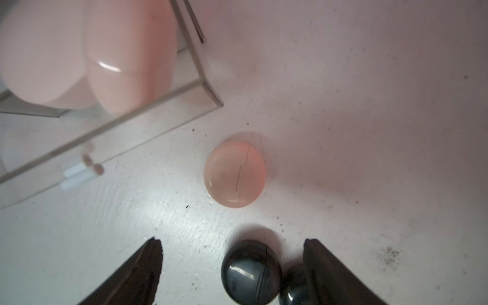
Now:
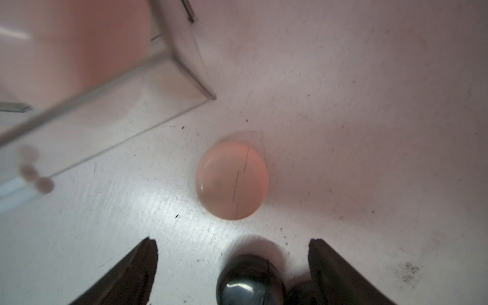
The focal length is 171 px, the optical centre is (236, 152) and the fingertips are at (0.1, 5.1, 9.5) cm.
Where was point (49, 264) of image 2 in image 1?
[74, 251]
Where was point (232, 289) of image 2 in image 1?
[234, 270]
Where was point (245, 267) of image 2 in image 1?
[246, 250]
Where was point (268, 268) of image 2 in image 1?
[266, 252]
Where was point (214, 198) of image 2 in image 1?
[220, 189]
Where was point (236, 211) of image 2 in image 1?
[239, 200]
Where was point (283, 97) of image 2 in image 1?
[278, 104]
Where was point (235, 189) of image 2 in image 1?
[237, 182]
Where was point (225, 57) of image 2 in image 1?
[229, 71]
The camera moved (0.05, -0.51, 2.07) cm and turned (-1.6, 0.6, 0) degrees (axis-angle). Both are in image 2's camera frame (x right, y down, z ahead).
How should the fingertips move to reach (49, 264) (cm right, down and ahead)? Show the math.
In image 1: (74, 251)
Lens distortion: small
With the camera's turn undone = (74, 251) rotated by (1.6, -0.6, 0) degrees = (73, 246)
Parallax in x = 73 − 49 = 24 px
Pixels from centre = 73 − 236 = -163 px
Depth = (focal length × move right − pixels from centre × move ahead) / parallax = (171 × 0.05 − (-163) × 2.07) / 24 = (8.55 − (-337.41)) / 24 = 345.96 / 24 = 14.4 cm
Right of the camera ≈ -15.8 cm
Down from the camera ≈ 8.9 cm
From the fingertips = (right, down, depth) − fingertips = (-15.8, 8.9, 14.4) − (0.1, 5.1, 9.5) = (-15.9, 3.8, 4.9) cm
Between the fingers? no
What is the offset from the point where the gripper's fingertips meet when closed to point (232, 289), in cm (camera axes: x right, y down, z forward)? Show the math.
In image 1: (234, 270)
Lens distortion: small
With the camera's turn undone = (234, 270) rotated by (1.6, -0.6, 0) degrees = (232, 263)
Parallax in y = 263 − 289 = -26 px
Pixels from centre = 263 − 152 = 111 px
Depth = (focal length × move down − pixels from centre × move ahead) / parallax = (171 × (-0.51) − 111 × 2.07) / (-26) = (-87.21 − 229.77) / (-26) = -316.98 / (-26) = 12.2 cm
Right of the camera ≈ -0.3 cm
Down from the camera ≈ 9.2 cm
From the fingertips = (right, down, depth) − fingertips = (-0.3, 9.2, 12.2) − (0.1, 5.1, 9.5) = (-0.4, 4.1, 2.7) cm
Between the fingers? no
